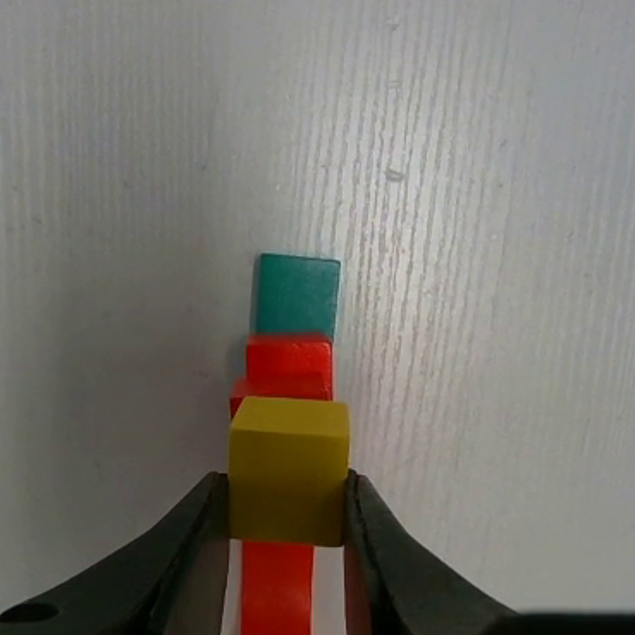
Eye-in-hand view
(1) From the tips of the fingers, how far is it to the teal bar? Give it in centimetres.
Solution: 8.6 centimeters
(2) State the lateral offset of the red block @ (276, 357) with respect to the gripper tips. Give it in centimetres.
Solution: 0.6 centimeters left
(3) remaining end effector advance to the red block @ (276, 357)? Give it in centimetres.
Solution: 5.3 centimeters
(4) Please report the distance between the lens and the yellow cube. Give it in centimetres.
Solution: 13.7 centimeters
